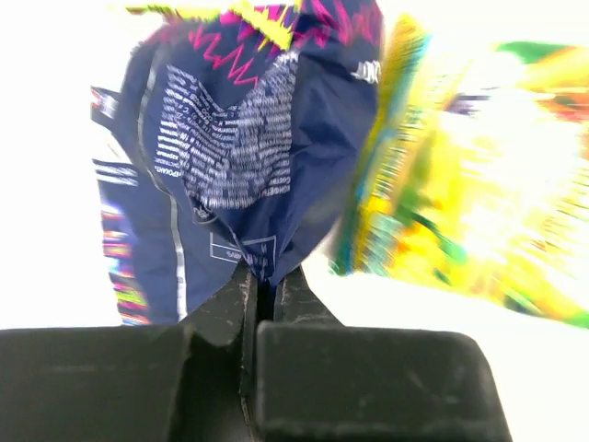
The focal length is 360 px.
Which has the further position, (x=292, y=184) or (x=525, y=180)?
(x=525, y=180)

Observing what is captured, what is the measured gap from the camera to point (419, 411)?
0.03 m

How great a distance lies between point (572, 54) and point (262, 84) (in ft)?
0.40

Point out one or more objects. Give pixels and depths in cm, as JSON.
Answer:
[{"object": "dark blue bag", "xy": [244, 138], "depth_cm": 12.6}]

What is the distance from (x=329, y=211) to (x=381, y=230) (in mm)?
57

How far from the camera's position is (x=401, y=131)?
0.16 metres

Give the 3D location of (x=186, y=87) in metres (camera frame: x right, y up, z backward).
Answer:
(-0.039, 0.053, -0.138)

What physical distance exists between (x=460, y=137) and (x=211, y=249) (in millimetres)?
115

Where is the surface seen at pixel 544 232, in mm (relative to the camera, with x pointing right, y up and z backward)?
(113, -3, -157)

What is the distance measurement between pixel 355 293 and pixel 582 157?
0.13 metres

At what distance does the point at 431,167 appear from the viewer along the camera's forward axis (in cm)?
15.9

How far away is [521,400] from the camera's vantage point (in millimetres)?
212

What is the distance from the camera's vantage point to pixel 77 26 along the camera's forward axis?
22.5cm

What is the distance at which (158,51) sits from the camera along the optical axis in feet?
0.48

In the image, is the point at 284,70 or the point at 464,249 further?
the point at 464,249

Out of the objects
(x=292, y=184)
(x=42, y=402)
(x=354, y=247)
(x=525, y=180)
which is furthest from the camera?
(x=354, y=247)

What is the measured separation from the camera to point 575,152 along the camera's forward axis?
0.14 m

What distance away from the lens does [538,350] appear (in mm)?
201
